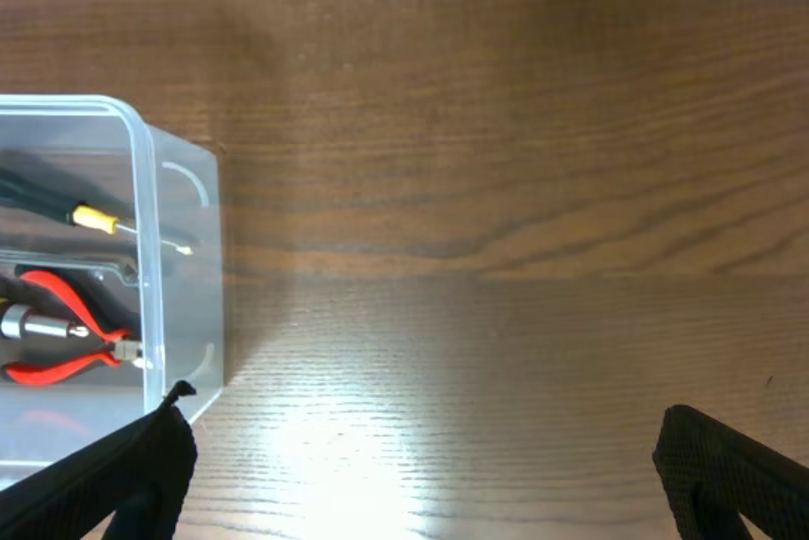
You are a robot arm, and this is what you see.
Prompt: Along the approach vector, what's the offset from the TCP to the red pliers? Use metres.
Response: 0.193 m

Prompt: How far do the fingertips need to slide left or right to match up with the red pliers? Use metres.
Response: Left by 0.197 m

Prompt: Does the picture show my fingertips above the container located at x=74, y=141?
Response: No

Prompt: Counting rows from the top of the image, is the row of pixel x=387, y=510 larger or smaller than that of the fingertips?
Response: Larger

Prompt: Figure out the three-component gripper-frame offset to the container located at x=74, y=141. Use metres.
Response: Left by 0.227 m, up by 0.016 m and forward by 0.245 m

